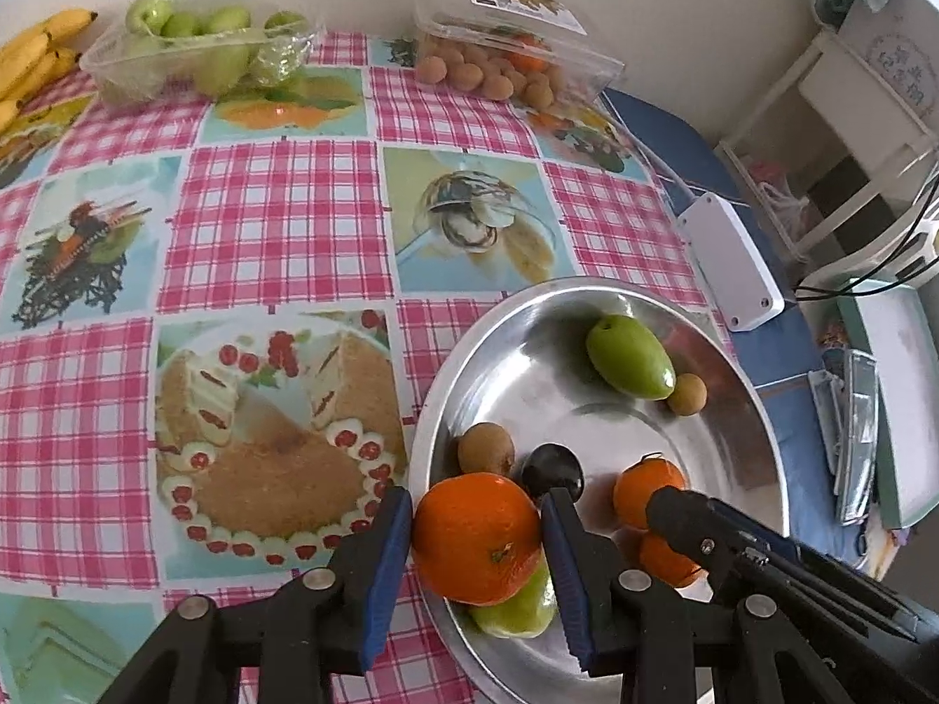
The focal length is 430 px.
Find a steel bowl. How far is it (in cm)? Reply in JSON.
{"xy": [739, 410], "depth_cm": 23.4}
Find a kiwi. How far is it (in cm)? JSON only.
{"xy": [485, 449], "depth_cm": 17.1}
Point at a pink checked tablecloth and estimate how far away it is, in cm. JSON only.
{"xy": [276, 207], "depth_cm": 20.3}
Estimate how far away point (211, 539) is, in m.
0.141
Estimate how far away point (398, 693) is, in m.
0.141
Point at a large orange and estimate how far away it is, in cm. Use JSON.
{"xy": [475, 535], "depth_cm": 10.5}
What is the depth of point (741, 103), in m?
0.423
